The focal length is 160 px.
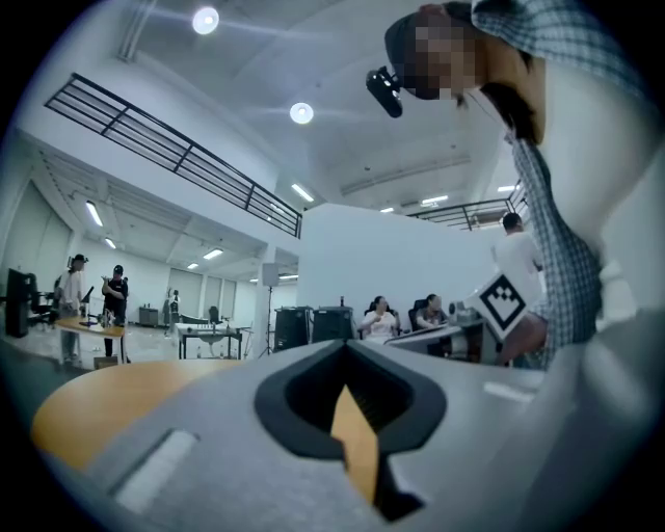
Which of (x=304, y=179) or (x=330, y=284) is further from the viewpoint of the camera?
(x=304, y=179)

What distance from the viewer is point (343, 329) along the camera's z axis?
1.970 m

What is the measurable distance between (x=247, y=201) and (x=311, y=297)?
223.7cm

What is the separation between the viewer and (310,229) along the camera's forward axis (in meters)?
3.442

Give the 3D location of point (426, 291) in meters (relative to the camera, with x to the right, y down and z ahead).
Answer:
(1.405, 0.419, 2.224)

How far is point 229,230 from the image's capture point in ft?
7.208

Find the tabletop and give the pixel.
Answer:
(114,400)

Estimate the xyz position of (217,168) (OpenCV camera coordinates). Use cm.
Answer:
(-200.9, -162.9, 203.4)

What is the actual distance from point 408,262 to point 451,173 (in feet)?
13.687

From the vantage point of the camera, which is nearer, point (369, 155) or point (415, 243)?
point (415, 243)

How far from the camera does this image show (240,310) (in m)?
5.054

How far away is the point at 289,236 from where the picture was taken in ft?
10.819

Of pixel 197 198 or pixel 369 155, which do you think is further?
pixel 369 155

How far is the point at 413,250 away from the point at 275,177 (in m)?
3.469

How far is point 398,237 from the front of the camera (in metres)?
2.578

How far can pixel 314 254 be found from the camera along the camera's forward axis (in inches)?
127.16

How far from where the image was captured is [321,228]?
3306mm

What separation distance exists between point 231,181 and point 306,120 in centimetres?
187.3
